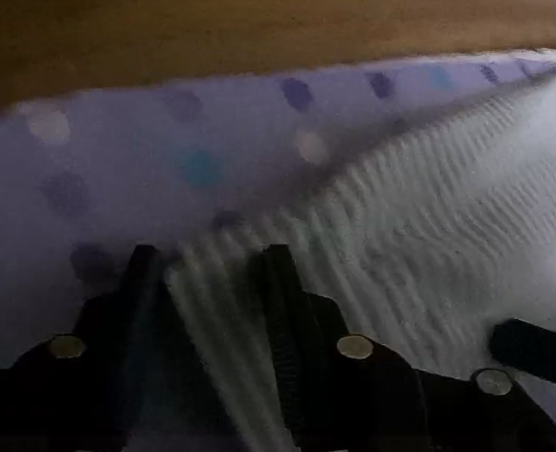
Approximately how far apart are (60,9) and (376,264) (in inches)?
4.64

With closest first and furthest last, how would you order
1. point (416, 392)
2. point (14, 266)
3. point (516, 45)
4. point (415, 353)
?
point (416, 392) → point (14, 266) → point (415, 353) → point (516, 45)

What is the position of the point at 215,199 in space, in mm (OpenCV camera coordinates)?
(-18, -8, 136)

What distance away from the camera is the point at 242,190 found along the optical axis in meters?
0.141

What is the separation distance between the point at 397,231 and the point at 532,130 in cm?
12.0

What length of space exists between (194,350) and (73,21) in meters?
0.092

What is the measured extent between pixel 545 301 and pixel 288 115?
0.126m

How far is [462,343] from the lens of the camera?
150mm

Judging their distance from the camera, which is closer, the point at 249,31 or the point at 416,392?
the point at 416,392

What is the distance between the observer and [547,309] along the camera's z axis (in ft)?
0.533

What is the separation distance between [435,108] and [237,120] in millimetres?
94

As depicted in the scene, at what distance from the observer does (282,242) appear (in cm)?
13.6

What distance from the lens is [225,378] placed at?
11.7cm

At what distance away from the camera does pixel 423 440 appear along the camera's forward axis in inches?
2.59

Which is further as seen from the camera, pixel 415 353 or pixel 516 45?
pixel 516 45

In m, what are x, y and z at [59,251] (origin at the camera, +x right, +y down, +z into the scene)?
(-0.056, 0.008, 0.112)

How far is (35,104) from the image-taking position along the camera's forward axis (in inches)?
4.64

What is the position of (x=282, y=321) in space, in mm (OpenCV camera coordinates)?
(1, 21, 99)

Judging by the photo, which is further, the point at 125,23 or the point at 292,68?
the point at 292,68

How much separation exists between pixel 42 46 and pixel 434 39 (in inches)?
6.51

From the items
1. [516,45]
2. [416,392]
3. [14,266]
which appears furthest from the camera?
[516,45]

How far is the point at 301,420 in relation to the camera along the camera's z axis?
0.078 meters

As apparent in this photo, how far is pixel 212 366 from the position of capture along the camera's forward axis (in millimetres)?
117
